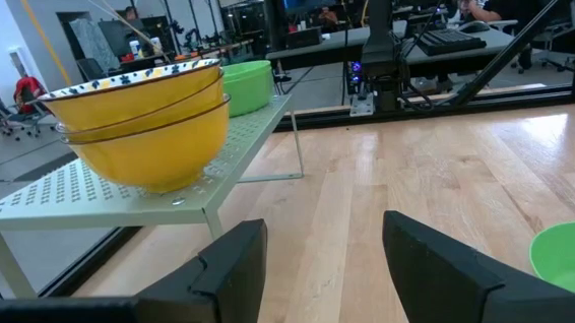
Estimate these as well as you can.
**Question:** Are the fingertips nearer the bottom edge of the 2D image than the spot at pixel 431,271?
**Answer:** No.

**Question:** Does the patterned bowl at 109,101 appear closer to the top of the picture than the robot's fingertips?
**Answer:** Yes.

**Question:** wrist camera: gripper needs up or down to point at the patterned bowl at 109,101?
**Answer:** Up.

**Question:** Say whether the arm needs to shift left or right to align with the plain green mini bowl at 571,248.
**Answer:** I'd say right.

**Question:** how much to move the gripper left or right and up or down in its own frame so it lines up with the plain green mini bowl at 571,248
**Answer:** Move 9 inches to the right and 4 inches down.

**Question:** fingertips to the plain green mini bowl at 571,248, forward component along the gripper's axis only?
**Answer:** Estimated 5 inches.

